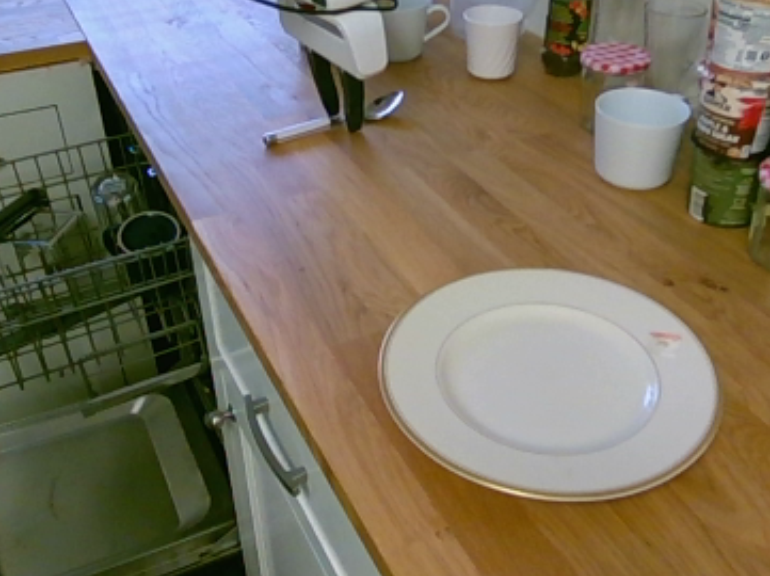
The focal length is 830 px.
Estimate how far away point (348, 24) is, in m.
0.88
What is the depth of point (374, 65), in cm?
90.6
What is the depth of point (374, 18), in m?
0.89
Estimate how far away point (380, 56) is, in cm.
90.6
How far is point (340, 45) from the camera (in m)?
0.92
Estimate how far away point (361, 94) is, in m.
0.98
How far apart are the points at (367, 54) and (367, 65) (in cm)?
1.2
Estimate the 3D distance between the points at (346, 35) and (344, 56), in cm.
4.2
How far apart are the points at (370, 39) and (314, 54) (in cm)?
14.2
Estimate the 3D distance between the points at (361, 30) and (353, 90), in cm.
9.7
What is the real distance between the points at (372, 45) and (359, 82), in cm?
7.5
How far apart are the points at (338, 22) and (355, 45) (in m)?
0.03
